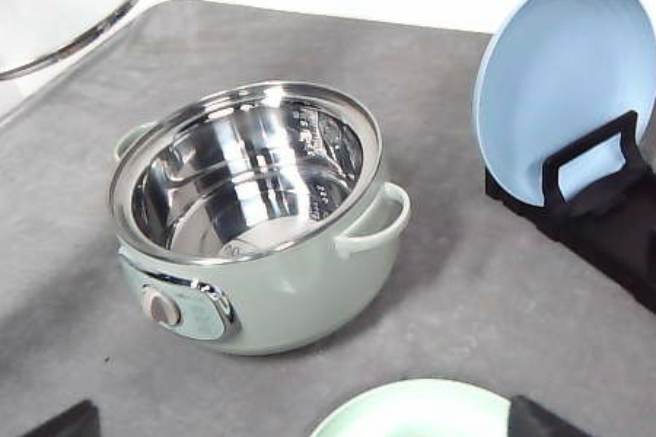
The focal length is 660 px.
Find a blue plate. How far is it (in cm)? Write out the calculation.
Pixel: (572, 63)
Edges: (478, 140), (650, 23)
Size in the image = √((650 - 478)² + (140 - 23)²) = 208 px
Physical size ≈ 19.1 cm
Distance = focal length × physical size / size in the image = 660 × 19.1 / 208 = 60.6 cm
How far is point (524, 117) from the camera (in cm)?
60.0
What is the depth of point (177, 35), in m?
1.051
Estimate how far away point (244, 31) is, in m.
1.019
